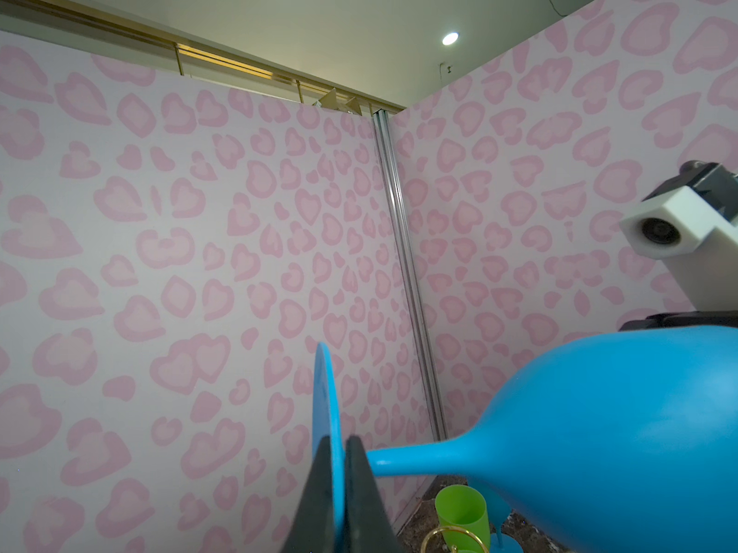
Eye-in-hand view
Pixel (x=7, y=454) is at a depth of 0.295m.
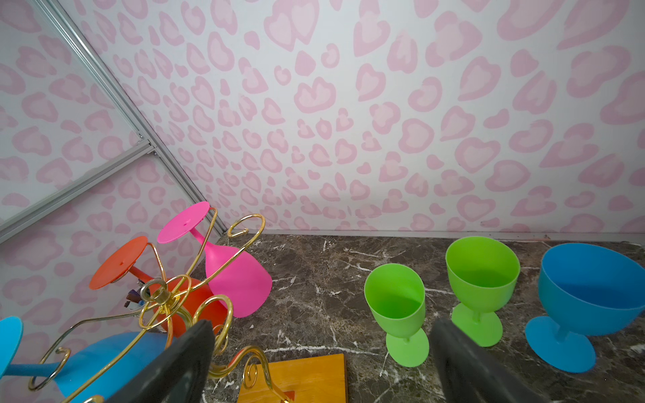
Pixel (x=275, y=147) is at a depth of 0.619m.
